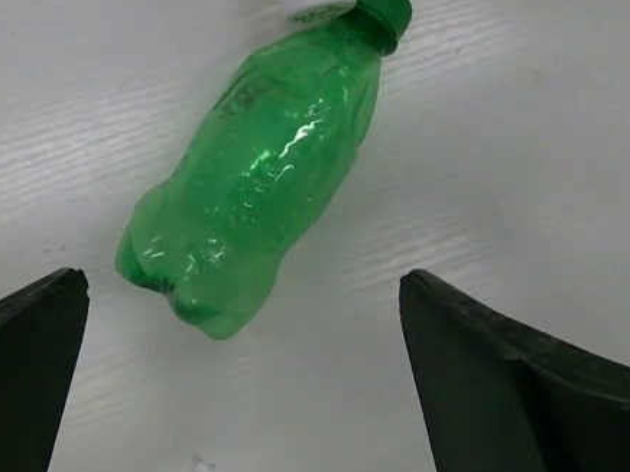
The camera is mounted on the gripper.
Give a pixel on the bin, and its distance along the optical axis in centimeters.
I don't see any bin in this image.

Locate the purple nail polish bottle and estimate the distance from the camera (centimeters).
I don't see a purple nail polish bottle.

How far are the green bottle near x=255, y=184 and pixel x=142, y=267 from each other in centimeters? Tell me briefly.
I get 4.9 centimetres.

